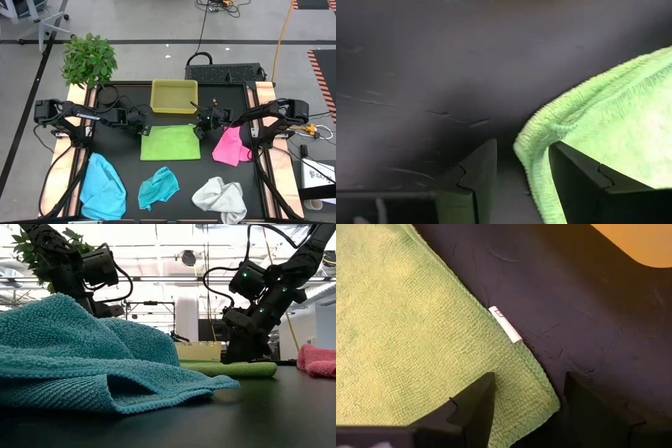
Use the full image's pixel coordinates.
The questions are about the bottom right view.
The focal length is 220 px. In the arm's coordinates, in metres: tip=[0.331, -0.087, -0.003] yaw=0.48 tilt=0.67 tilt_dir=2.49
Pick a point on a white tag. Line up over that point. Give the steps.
White tag: pixel (504, 325)
Spot straight below the gripper: (531, 381)
Error right in the picture ≈ -0.014 m
Error up in the picture ≈ 0.032 m
Picture right, in the arm's axes = (cos(yaw), sin(yaw)) = (cos(0.48), sin(0.48)) = (0.887, 0.462)
Picture up, in the arm's axes = (-sin(yaw), cos(yaw)) = (-0.462, 0.887)
Move = error right · picture right + error up · picture up = -0.014 · (0.887, 0.462) + 0.032 · (-0.462, 0.887) = (-0.027, 0.022) m
New position = tip + move = (0.331, -0.087) + (-0.027, 0.022) = (0.304, -0.065) m
Length of the move = √((-0.027)² + 0.022²) = 0.035 m
Lined up already (within 0.02 m)? 0.035 ≥ 0.02, so no
